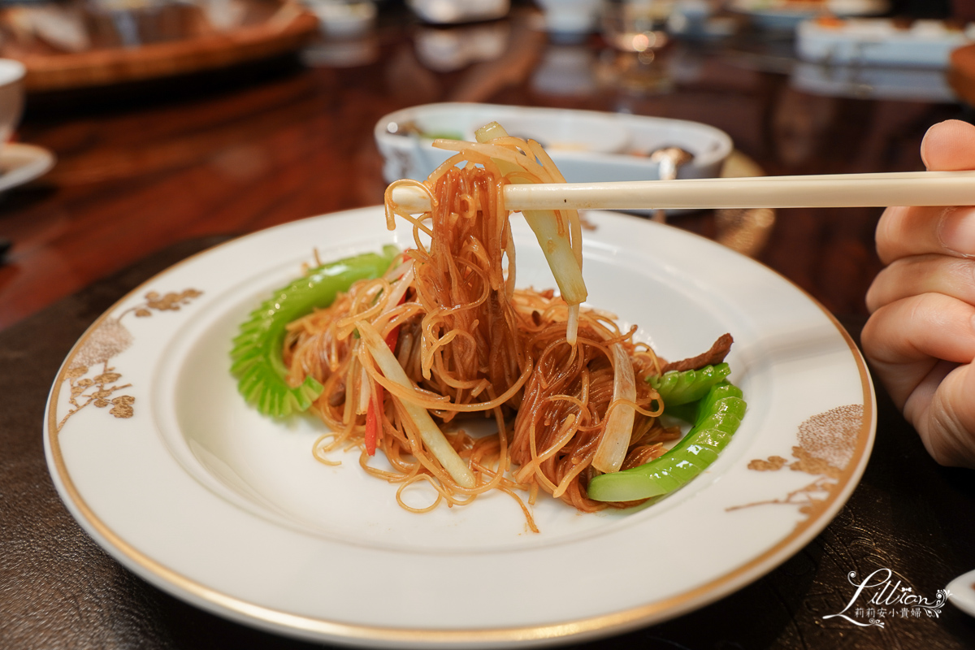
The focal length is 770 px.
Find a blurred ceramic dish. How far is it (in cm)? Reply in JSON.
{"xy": [559, 138], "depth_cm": 44.6}
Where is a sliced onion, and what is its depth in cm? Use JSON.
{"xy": [413, 409], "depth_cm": 22.3}
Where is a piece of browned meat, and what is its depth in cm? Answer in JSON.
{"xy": [704, 357], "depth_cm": 21.9}
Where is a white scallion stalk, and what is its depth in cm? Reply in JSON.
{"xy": [547, 240], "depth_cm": 21.0}
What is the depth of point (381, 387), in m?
0.229
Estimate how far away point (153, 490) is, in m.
0.173
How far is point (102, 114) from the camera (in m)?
0.586
